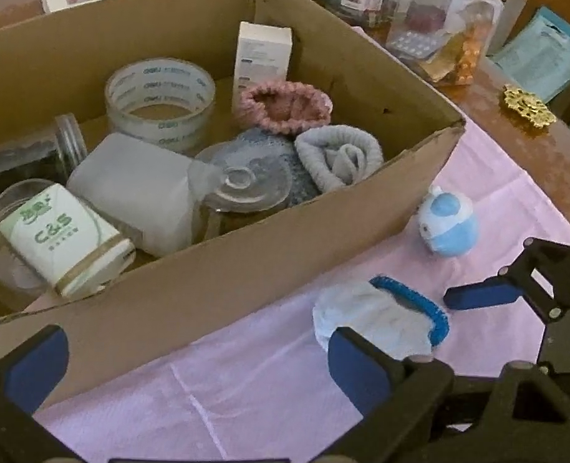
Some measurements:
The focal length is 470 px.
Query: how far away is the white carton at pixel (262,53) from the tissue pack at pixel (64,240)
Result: The distance is about 0.210m.
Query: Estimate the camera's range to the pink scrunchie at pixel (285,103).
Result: Depth: 0.312m.
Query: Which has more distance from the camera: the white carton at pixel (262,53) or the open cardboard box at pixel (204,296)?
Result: That's the white carton.
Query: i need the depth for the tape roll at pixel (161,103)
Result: Roughly 0.373m from the viewpoint.
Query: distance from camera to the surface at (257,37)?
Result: 0.326m.
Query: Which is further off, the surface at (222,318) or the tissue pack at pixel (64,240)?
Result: It would be the surface at (222,318).
